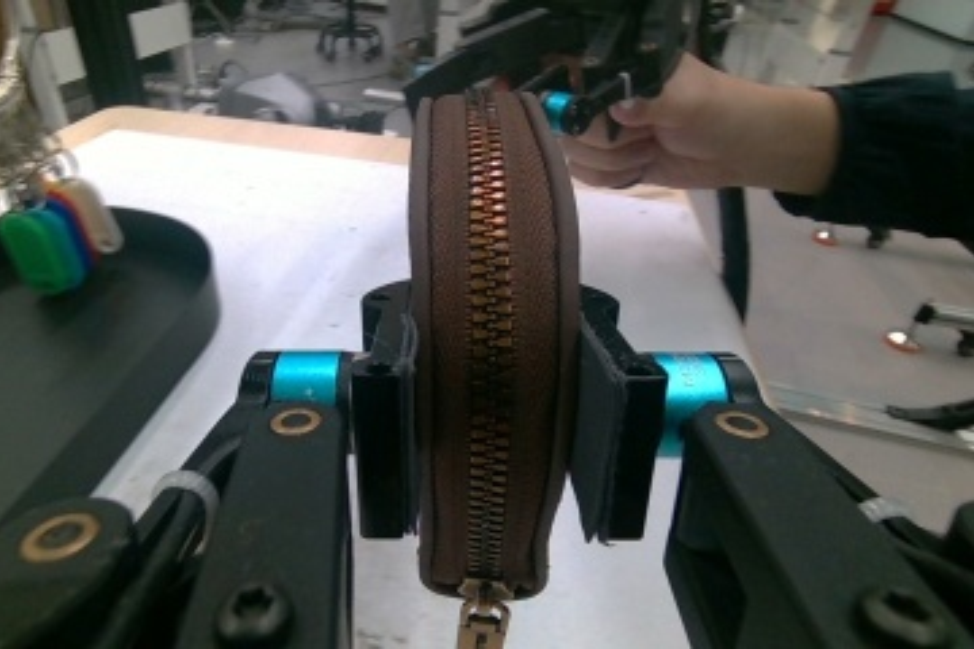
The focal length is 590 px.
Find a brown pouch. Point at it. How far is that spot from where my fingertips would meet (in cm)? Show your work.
Where the fingertips would meet: at (483, 363), depth ≈ 11.4 cm
Brown pouch: at (493, 236), depth ≈ 9.0 cm
Ahead = object depth − fingertip depth = 9.0 − 11.4 = -2.4 cm
Right of the fingertips ≈ 0.0 cm
Down from the fingertips ≈ -2.1 cm
Total distance = √(ahead² + right² + down²) = √((-2.4)² + 0.0² + (-2.1)²) = 3.2 cm
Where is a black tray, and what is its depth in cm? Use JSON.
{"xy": [17, 379], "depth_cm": 26.5}
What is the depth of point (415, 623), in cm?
19.1
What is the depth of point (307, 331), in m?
0.308
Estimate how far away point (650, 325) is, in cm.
33.3
